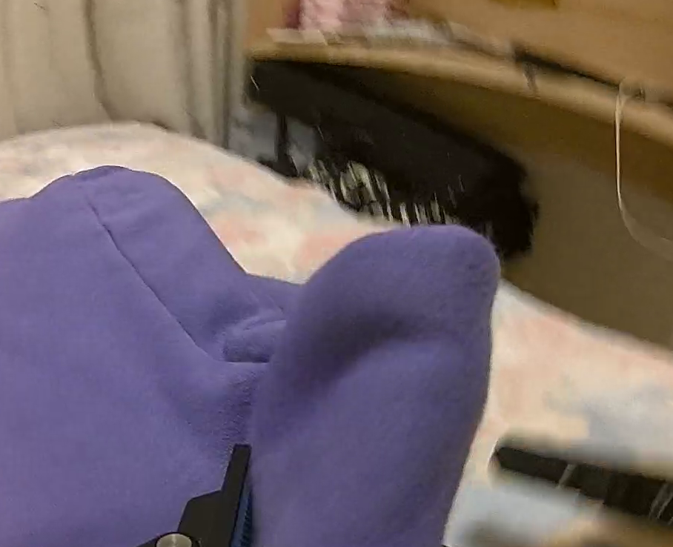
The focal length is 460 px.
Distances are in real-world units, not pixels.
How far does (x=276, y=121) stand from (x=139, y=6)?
1.859 feet

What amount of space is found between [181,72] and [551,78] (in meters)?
1.045

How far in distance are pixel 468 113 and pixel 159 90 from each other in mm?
889

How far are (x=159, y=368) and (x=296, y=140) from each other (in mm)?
1228

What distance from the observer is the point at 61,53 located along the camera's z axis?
1.113 m

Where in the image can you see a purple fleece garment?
(73, 387)

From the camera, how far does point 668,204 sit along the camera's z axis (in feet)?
2.608

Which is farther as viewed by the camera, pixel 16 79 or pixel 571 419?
pixel 16 79

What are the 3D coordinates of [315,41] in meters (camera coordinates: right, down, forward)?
(-0.044, -0.623, 1.110)

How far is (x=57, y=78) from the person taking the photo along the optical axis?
114.3cm

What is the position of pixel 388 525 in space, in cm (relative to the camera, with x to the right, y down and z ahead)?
(0.9, 3.9, 6.4)

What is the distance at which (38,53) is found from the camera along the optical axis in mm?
1055

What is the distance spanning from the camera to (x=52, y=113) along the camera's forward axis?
118.6cm

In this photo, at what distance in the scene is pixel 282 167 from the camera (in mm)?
1318

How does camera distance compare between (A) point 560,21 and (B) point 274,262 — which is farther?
(A) point 560,21

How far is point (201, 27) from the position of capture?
123.5 cm

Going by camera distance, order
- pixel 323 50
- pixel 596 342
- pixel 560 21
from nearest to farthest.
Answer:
pixel 596 342 → pixel 560 21 → pixel 323 50

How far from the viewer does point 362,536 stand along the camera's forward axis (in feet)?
0.210
